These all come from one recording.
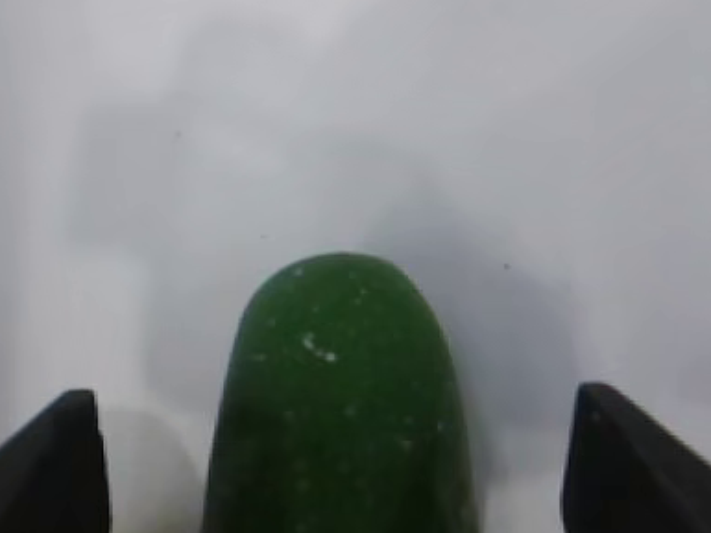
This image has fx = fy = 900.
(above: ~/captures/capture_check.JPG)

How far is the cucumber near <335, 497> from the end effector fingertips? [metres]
0.007 m.
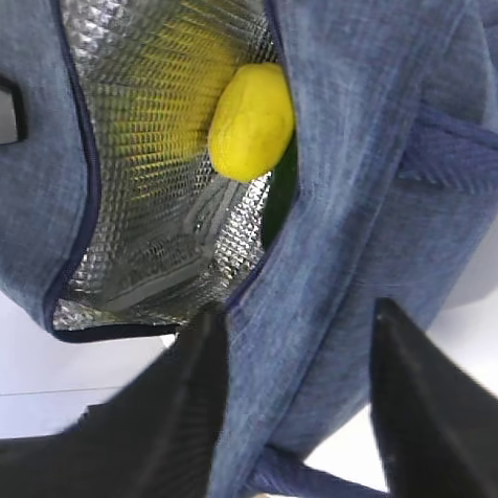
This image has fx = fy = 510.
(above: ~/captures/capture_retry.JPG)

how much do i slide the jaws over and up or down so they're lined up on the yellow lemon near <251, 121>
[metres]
0.020 m left, 0.010 m up.
